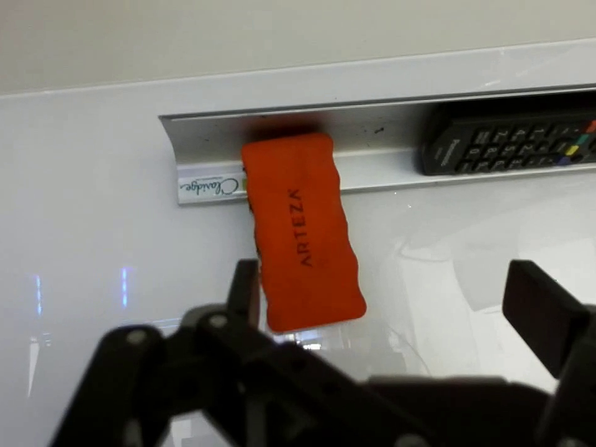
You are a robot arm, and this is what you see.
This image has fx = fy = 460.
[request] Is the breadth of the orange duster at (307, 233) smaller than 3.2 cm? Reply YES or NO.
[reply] NO
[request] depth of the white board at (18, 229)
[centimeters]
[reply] about 28.5 cm
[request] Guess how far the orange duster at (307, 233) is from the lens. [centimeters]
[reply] about 25.6 cm
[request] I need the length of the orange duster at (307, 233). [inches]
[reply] about 4.4 in
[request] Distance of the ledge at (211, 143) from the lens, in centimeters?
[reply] about 26.8 cm
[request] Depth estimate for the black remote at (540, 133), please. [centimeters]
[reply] about 25.7 cm
